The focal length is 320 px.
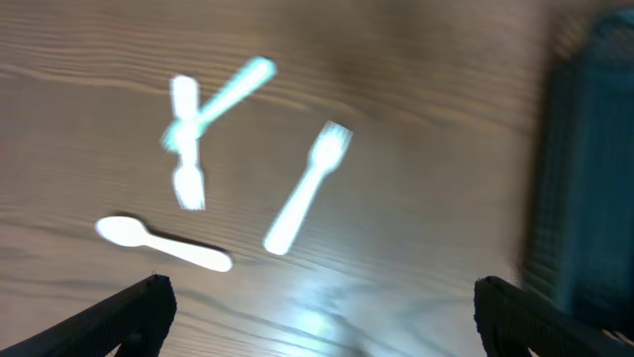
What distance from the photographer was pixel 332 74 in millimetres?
370

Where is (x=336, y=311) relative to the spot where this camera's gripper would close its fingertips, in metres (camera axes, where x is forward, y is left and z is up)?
(0.266, -0.020, -0.116)

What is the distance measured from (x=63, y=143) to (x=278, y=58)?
293 millimetres

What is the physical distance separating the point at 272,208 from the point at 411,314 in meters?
0.19

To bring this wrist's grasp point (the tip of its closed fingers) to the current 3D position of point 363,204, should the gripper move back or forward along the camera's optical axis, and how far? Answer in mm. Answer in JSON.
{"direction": "forward", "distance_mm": 267}

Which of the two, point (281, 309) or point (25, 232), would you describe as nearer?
point (281, 309)

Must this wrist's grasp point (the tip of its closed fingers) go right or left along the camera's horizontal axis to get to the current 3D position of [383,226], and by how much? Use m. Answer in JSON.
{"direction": "right", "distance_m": 0.073}

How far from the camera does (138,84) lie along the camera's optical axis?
39.4 cm

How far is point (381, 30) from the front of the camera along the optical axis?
36.5cm

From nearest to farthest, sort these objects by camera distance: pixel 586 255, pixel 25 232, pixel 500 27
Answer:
1. pixel 586 255
2. pixel 500 27
3. pixel 25 232

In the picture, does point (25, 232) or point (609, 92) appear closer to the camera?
point (609, 92)

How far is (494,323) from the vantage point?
0.278ft

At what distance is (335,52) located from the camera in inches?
14.58

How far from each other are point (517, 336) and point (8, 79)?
58.7 centimetres

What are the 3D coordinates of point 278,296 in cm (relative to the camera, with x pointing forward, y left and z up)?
(36.9, 4.6, -13.4)

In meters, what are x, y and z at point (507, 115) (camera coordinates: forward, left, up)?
(0.348, -0.205, 0.069)

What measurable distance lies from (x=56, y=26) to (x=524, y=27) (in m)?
0.57

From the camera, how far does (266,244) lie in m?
0.37

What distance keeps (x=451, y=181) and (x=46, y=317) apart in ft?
1.70

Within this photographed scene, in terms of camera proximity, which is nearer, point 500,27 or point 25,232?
point 500,27

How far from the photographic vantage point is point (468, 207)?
350 mm

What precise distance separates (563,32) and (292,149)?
0.32 meters

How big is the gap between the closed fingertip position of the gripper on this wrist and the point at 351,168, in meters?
0.28

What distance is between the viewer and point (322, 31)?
1.222ft

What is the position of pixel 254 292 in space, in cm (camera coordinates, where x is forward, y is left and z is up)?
(37.2, 7.6, -13.1)

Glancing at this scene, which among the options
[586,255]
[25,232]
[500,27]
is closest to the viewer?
[586,255]

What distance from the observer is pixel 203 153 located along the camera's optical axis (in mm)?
383
